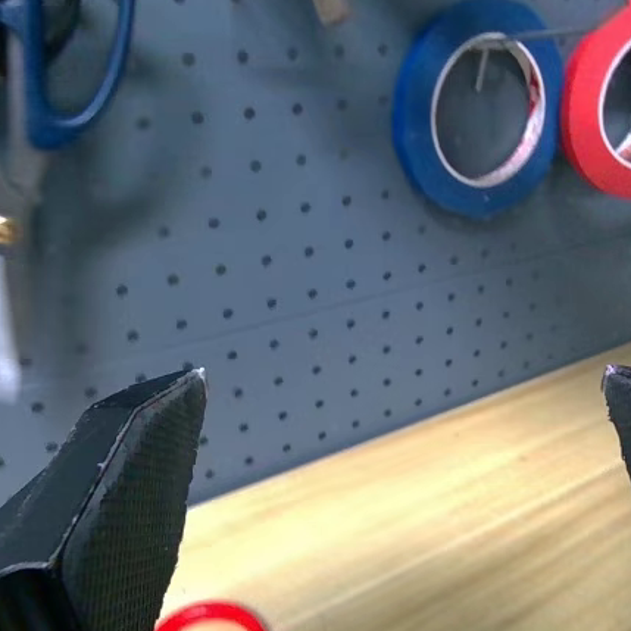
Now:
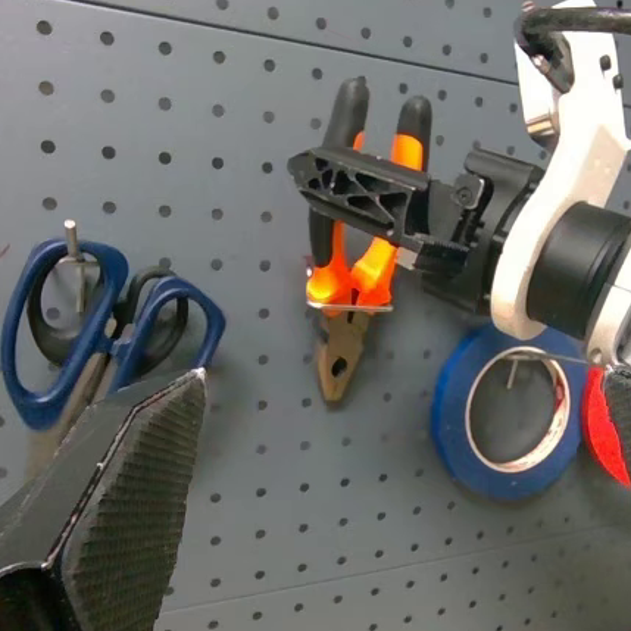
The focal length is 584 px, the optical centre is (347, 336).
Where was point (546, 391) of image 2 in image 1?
[519, 92]
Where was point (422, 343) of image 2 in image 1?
[376, 35]
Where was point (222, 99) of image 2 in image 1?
out of view
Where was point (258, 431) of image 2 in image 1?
[199, 150]
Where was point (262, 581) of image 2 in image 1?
[231, 320]
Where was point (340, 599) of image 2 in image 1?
[316, 333]
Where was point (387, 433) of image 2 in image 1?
[346, 148]
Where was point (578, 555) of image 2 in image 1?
[553, 277]
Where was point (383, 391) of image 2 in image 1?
[336, 98]
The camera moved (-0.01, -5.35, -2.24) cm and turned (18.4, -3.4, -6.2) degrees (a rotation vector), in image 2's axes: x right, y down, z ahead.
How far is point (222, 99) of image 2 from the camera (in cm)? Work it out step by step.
Match in image 1: out of view, so can't triangulate
Depth by eye: about 28.1 cm
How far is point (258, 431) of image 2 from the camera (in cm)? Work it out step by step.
Match in image 1: (199, 150)
Lens distortion: small
Without the rotation = (199, 150) rotated by (-18.4, 3.4, 6.2) degrees = (252, 332)
Shift in y = 332 - 431 = -99 px
Pixels from centre = 332 - 336 = -4 px
Depth = (focal length * move down - pixels from centre * move ahead) / shift = (584 * (-5.35) - (-4) * (-2.24)) / (-99) = (-3124.4 - 8.96) / (-99) = -3133.36 / (-99) = 31.7 cm
